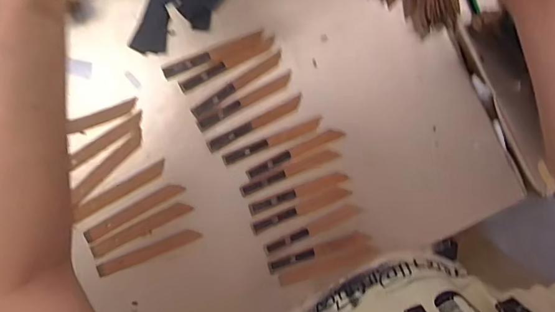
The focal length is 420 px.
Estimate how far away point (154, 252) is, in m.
0.498
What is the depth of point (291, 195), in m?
0.507
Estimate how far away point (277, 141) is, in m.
0.505
